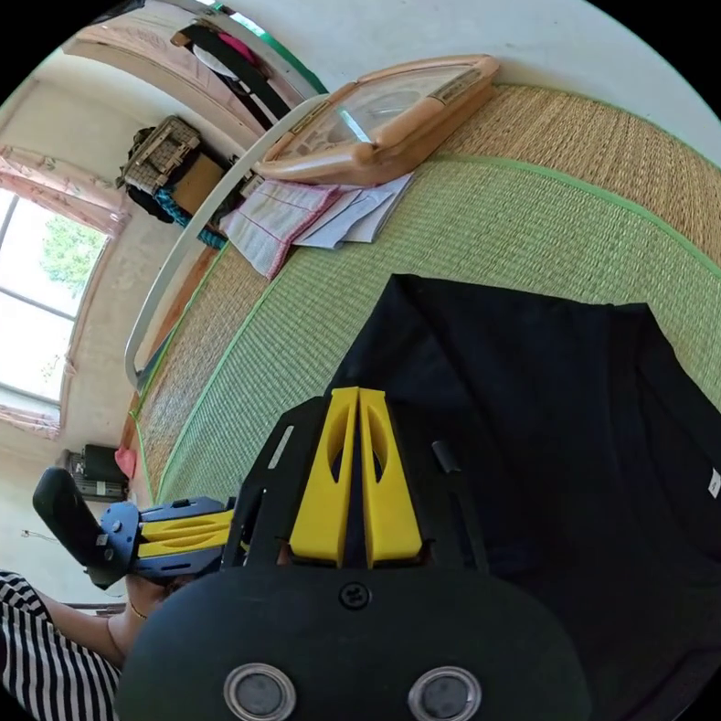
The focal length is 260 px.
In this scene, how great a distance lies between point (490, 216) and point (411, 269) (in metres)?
0.115

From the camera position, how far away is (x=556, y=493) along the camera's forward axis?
146mm

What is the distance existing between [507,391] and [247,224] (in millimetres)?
683

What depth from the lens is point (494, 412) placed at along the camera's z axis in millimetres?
194

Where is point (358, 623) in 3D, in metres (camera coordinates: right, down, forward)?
(0.000, 0.051, 0.033)

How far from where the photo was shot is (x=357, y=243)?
35.8 cm

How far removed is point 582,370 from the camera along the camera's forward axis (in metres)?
0.162

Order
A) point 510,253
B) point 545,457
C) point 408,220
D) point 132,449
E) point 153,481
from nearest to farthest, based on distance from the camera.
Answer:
1. point 545,457
2. point 510,253
3. point 408,220
4. point 153,481
5. point 132,449

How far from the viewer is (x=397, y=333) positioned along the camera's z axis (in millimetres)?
265

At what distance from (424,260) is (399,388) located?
0.152 meters

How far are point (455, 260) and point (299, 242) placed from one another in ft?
0.927

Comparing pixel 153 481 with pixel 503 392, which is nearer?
pixel 503 392

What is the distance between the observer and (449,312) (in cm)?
24.4

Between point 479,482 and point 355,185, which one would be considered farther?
point 355,185

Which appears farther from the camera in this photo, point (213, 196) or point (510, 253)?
point (213, 196)

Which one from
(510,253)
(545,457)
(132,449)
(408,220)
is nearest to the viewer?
(545,457)

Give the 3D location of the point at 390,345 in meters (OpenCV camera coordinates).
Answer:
(0.031, -0.015, 0.265)

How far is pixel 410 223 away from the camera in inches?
12.49

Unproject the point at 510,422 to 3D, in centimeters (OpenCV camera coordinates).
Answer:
(12.3, 4.7, 18.5)

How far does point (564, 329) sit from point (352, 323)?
0.735ft

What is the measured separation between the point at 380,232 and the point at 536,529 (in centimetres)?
38.0

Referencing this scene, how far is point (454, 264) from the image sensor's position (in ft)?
0.861

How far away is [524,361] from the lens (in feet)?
0.631
